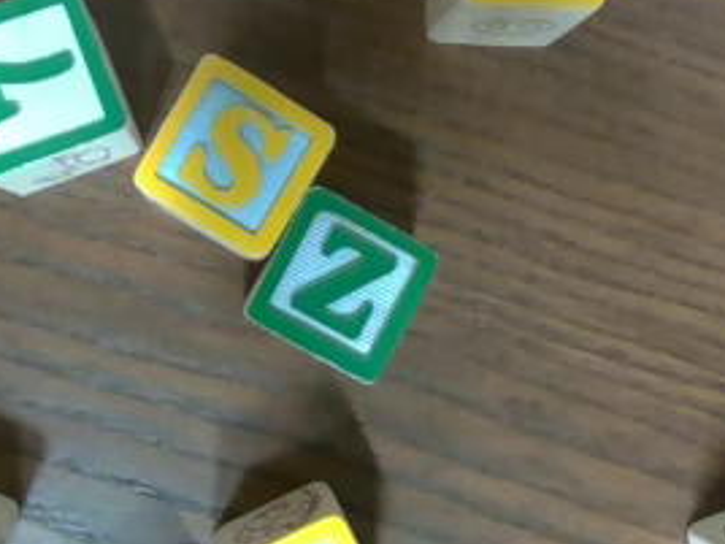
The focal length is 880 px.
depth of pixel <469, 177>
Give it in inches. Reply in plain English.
Measured from the camera, pixel <469, 177> is 8.2 in away.

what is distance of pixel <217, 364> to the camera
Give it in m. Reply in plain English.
Pixel <217, 364> has a depth from the camera of 0.199 m.

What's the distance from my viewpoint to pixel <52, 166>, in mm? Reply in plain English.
Pixel <52, 166> has a depth from the camera of 174 mm.

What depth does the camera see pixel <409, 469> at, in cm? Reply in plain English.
The estimated depth of pixel <409, 469> from the camera is 20.6 cm.

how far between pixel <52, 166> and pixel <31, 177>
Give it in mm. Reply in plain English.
Measured point to point, pixel <52, 166> and pixel <31, 177> are 7 mm apart.

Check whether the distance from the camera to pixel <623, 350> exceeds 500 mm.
no

